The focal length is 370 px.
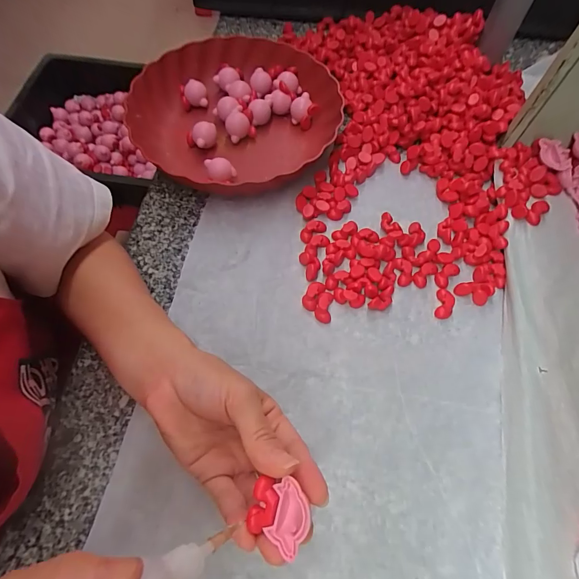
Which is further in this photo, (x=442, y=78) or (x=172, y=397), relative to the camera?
(x=442, y=78)

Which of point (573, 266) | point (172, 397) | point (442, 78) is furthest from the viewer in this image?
point (442, 78)

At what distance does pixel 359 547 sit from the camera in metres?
0.281

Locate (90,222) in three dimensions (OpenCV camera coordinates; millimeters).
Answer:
(-169, -57, 312)

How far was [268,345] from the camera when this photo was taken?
343 millimetres

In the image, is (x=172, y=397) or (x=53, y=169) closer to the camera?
(x=172, y=397)

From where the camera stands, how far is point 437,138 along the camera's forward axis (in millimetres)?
448

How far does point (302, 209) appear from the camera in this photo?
410 millimetres

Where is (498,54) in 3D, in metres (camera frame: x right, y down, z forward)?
(0.255, -0.287, 0.451)

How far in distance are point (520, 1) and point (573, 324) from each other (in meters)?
0.359

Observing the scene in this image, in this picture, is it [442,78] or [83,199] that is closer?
[83,199]

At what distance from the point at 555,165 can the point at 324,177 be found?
247mm

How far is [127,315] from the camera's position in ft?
0.919

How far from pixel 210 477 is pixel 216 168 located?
0.322m

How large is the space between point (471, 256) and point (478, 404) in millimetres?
151

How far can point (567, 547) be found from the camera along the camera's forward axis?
0.869 feet

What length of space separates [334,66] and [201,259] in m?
0.344

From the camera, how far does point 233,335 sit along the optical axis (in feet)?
1.133

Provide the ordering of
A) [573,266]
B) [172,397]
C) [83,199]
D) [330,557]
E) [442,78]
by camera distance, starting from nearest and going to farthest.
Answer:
1. [172,397]
2. [330,557]
3. [83,199]
4. [573,266]
5. [442,78]

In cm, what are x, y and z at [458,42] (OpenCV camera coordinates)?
(21.9, -32.0, 47.7)

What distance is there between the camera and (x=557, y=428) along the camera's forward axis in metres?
0.301

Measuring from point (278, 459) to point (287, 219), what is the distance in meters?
0.272

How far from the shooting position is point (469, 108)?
1.459ft
